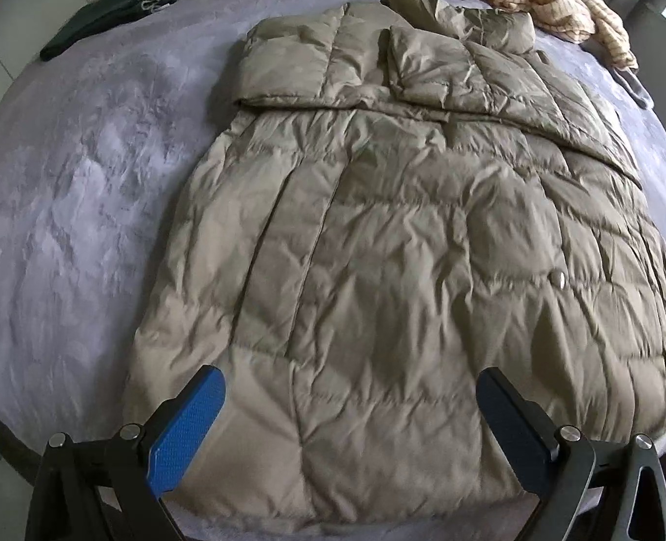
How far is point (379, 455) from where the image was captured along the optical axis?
0.427ft

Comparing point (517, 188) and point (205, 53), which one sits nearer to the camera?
point (517, 188)

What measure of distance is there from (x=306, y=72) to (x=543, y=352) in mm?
287

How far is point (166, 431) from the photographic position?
6.4 centimetres

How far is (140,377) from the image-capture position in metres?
0.138

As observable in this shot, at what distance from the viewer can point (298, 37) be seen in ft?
0.812

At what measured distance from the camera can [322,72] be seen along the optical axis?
237 millimetres

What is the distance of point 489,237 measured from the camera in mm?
177

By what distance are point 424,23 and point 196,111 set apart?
295mm

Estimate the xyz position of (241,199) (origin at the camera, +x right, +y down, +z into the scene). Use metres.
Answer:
(-0.062, -0.048, 0.196)

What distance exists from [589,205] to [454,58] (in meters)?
0.201

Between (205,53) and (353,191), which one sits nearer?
(353,191)

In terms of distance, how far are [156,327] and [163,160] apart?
0.534ft

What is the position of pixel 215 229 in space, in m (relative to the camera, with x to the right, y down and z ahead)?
(-0.076, -0.027, 0.186)

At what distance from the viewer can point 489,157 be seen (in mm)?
217

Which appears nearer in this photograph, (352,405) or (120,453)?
(120,453)

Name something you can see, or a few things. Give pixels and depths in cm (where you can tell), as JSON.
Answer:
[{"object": "dark green folded cloth", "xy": [102, 22]}, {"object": "small snap", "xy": [559, 279], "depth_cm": 16.7}, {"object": "lavender plush cover", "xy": [68, 201]}]

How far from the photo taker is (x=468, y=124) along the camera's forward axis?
22.9cm
